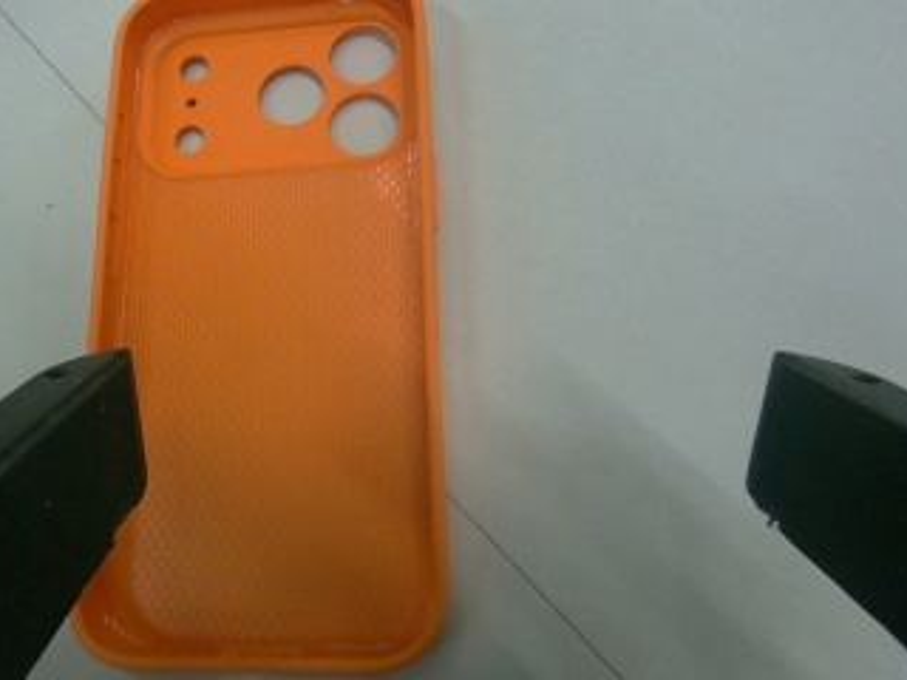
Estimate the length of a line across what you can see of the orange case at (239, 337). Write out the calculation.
Physical size ≈ 7.8 cm
Edge pixels: (92, 337), (437, 337)
Size in pixels = 437 − 92 = 345 px
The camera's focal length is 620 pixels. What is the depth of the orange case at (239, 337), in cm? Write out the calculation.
Depth = focal length × physical size / size in pixels = 620 × 7.8 / 345 = 14.0 cm
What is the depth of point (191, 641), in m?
0.127
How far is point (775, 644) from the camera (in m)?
0.115
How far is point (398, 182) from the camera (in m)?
0.145
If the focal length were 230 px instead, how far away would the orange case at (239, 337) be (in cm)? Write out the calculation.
Depth = focal length × physical size / size in pixels = 230 × 7.8 / 345 = 5.2 cm
